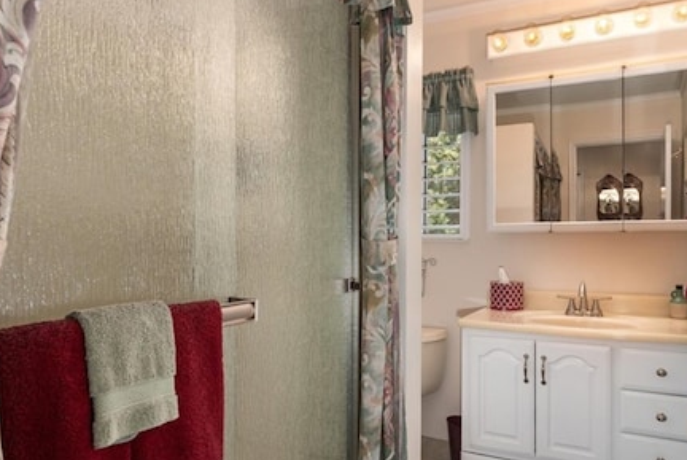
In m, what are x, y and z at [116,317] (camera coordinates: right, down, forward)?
(-0.33, 0.13, 0.76)

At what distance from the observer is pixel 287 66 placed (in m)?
1.27

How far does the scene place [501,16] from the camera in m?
2.75

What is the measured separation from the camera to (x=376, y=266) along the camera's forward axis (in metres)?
1.42

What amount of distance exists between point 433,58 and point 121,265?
2.47 metres

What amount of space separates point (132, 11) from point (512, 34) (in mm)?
2241

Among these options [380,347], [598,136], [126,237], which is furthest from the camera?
[598,136]

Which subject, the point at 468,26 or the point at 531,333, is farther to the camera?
the point at 468,26

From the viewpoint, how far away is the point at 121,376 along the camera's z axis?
2.39 feet

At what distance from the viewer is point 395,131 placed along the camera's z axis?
4.85 ft

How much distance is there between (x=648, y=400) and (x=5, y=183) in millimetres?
2174

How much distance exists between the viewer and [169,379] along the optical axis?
0.79 m

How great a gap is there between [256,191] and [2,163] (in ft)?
2.10

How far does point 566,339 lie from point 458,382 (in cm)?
89

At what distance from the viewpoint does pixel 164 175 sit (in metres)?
0.94

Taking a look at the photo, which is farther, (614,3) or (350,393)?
(614,3)

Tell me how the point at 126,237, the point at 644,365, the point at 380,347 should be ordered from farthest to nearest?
the point at 644,365
the point at 380,347
the point at 126,237

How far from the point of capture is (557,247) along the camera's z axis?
258 cm

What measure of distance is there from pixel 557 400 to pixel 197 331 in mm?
1743

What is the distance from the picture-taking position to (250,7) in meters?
1.16

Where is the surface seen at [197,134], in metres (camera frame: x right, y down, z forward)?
(-0.28, -0.18, 1.01)

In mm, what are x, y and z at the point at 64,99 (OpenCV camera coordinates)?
(-413, -192, 783)

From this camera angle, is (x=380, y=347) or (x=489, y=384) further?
(x=489, y=384)
